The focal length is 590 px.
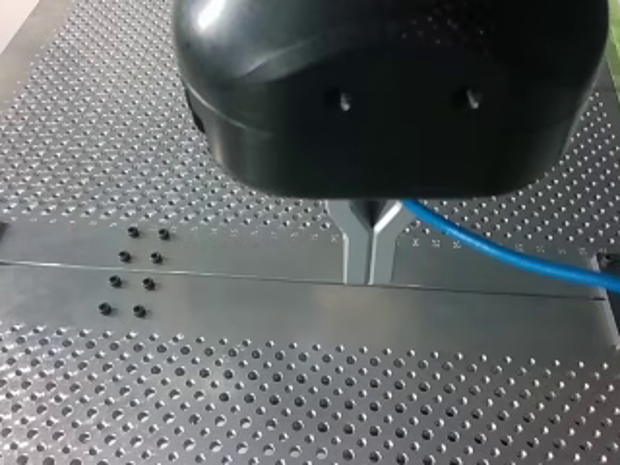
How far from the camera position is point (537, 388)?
1.541ft

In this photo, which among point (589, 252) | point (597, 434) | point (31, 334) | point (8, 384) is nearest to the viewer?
point (597, 434)

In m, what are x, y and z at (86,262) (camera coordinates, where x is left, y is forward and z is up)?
(0.210, 0.557, -0.028)

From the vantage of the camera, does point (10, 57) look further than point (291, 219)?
Yes

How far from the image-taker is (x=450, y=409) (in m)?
0.460

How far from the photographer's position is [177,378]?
0.477 meters

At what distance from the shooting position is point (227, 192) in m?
0.619

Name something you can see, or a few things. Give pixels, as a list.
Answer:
- cable (527, 262)

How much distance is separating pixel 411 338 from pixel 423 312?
0.029 metres

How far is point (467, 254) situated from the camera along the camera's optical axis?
0.563 metres

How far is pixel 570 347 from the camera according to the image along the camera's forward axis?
49.4 centimetres

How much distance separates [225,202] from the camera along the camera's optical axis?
0.609 meters

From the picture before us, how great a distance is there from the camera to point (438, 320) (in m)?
0.514

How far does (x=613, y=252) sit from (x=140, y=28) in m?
0.662

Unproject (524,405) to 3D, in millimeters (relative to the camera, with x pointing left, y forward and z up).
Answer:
(-169, 460, -137)

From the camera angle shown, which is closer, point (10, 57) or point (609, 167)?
point (609, 167)

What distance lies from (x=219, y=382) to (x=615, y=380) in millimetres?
322

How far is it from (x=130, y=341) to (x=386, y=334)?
0.218 meters
